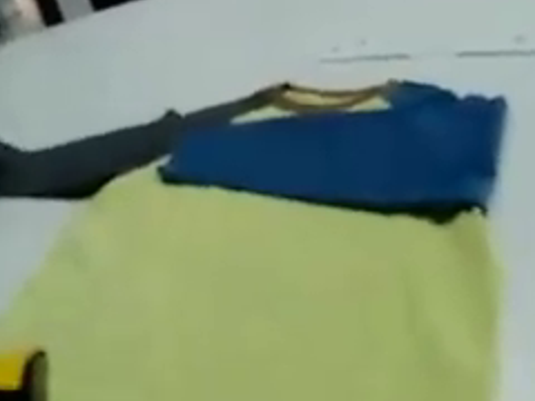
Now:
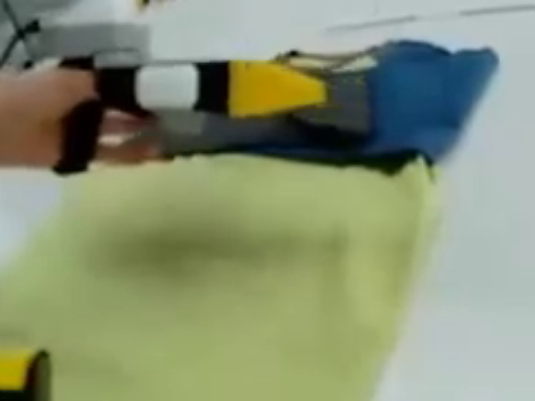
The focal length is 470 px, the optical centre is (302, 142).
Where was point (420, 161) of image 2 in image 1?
[475, 212]
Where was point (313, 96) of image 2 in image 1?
moved
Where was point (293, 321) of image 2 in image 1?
[391, 376]
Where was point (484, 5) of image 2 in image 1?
[473, 47]
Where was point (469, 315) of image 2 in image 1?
out of view
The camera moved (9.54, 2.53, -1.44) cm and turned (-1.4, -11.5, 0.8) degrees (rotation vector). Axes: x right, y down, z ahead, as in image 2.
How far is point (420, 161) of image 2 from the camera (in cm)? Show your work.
Same point in image 1: (475, 212)
Lens distortion: too large to triangulate
Estimated depth ~ 27.5 cm
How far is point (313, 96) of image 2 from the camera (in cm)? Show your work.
Same point in image 1: it moved, so can't triangulate
Estimated depth ~ 24.2 cm
